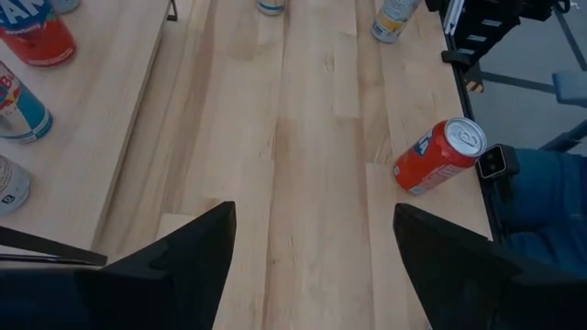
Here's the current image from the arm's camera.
which way to nudge the arm for the blue-topped can @ 25,115, left or right
Answer: left
Is the blue-topped can @ 25,115 beyond where the jaws end up after a 10 centimeters advance along their pointing direction?
Answer: Yes.
how far till the fingertips are even with the white can @ 15,179
(Unit: centimeters)
Answer: 16.7
Which side would I find the white can @ 15,179 on relative to my fingers, left or right?
Answer: left
